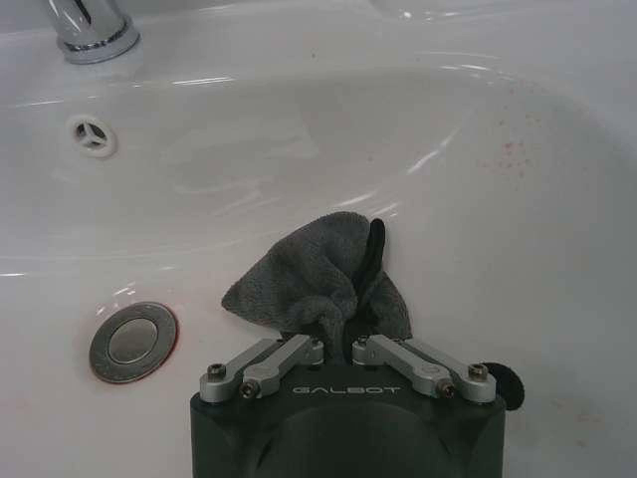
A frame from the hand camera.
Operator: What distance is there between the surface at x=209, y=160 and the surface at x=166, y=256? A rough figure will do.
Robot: ~80 mm
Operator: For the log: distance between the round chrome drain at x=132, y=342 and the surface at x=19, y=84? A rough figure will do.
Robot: Straight line: 172 mm.
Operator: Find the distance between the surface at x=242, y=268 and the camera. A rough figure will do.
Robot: Looks like 277 mm.
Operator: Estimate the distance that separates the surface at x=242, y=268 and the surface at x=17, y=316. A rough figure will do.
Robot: That's roughly 159 mm.
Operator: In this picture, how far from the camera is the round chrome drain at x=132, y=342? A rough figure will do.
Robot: Looks like 263 mm.
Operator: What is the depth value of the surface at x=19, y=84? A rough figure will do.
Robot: Looks like 225 mm.
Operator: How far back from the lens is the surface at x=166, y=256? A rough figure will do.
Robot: Estimated at 285 mm.
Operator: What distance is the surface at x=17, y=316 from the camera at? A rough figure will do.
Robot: The camera is 269 mm from the surface at x=17, y=316.
